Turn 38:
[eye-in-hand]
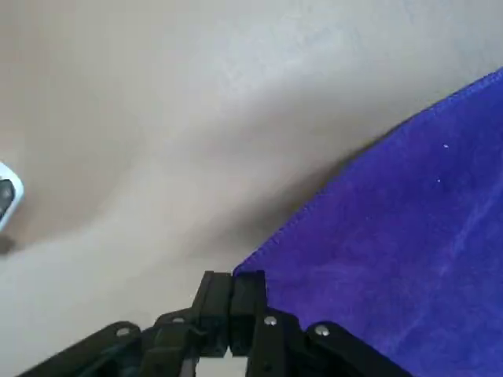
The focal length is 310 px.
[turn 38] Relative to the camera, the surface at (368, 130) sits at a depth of 21.1 cm.
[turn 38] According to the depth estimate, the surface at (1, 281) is 30.6 cm from the camera.
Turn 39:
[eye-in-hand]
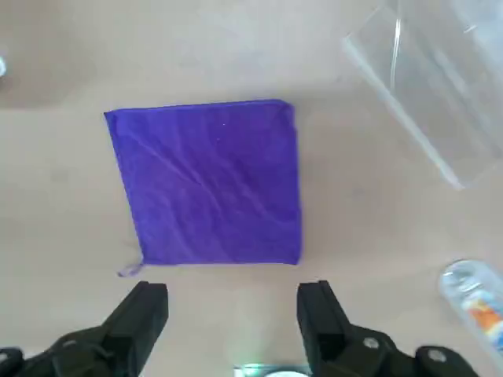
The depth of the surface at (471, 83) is 42.9 cm.
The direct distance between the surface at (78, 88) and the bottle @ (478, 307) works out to 69.0 cm.
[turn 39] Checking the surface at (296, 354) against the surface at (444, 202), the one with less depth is the surface at (444, 202).
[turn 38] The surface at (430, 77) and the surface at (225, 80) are 13.6 cm apart.
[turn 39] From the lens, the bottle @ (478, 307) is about 46.2 cm away.
